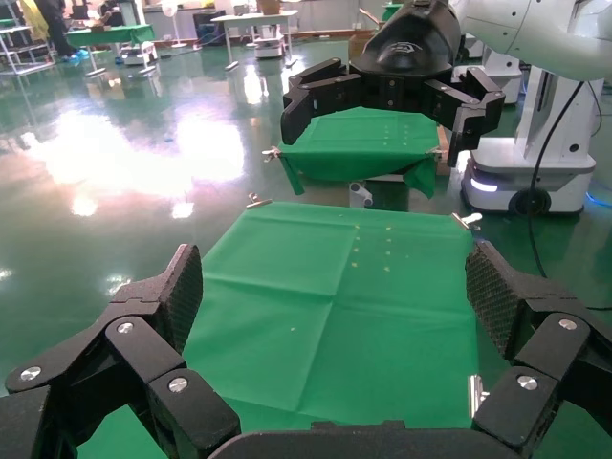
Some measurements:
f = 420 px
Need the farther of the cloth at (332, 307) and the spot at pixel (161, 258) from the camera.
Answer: spot at pixel (161, 258)
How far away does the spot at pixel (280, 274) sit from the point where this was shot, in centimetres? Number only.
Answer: 89.6
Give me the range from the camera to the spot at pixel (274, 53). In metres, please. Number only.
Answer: 6.552
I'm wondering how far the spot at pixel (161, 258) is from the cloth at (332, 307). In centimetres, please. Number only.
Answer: 159.4
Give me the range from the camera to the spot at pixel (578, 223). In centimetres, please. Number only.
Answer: 213.5
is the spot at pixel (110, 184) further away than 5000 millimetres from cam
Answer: No
